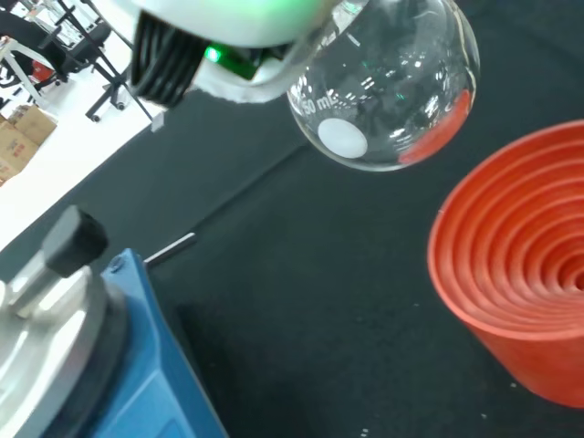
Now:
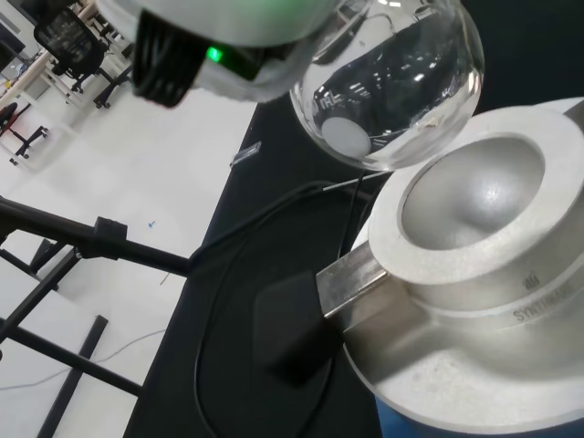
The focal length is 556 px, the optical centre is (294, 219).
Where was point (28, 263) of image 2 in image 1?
out of view
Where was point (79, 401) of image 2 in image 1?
out of view
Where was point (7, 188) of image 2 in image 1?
out of view
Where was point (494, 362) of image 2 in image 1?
out of view
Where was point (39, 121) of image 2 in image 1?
out of view
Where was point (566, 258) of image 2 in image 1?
out of view
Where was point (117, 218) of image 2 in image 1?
out of view
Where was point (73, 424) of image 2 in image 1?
out of view
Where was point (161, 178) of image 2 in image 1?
out of view
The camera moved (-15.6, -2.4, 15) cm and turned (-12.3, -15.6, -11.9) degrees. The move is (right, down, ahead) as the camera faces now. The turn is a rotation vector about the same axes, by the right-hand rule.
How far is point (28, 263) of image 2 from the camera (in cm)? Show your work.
In image 1: out of view, so can't triangulate
Depth by eye ≈ 314.2 cm
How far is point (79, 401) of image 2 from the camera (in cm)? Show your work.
In image 1: out of view, so can't triangulate
Depth by eye ≈ 199.6 cm
